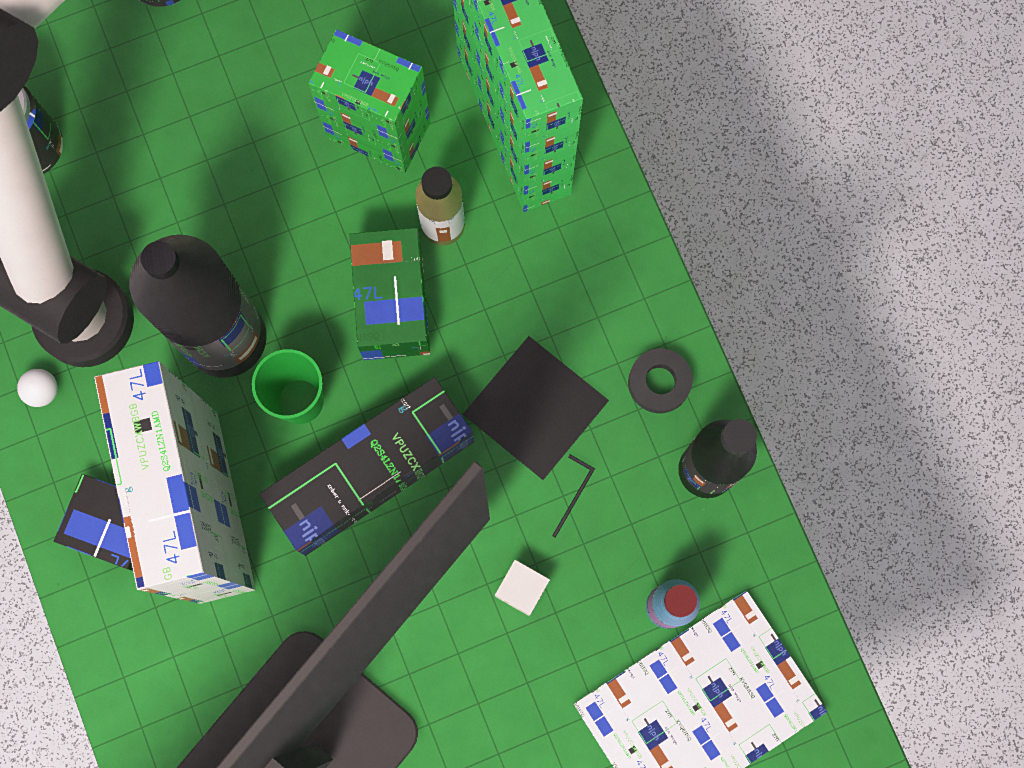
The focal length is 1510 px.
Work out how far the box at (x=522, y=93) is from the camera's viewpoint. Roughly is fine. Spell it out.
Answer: One hundred thirty-six centimetres.
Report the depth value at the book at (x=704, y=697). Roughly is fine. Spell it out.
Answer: One hundred fifty-two centimetres.
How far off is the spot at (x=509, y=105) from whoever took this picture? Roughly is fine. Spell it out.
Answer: One hundred forty-three centimetres.
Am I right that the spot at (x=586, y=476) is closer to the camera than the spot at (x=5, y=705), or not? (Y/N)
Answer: Y.
